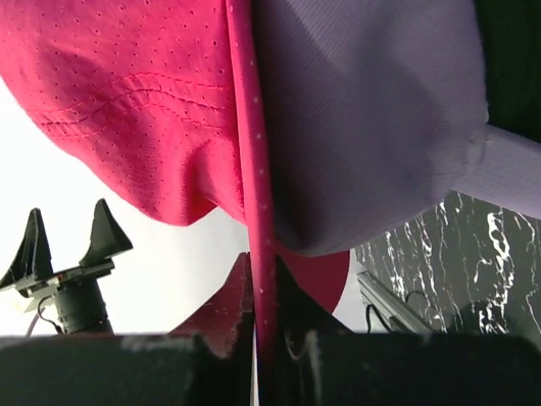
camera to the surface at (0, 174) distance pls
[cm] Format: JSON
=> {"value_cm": 83.3}
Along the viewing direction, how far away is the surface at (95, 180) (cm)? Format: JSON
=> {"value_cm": 85.3}
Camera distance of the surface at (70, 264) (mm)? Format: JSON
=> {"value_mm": 870}
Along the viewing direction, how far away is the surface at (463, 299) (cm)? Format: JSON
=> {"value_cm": 45.7}
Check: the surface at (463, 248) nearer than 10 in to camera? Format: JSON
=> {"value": false}
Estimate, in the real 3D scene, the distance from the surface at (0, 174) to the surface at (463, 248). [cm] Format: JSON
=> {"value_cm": 88.3}
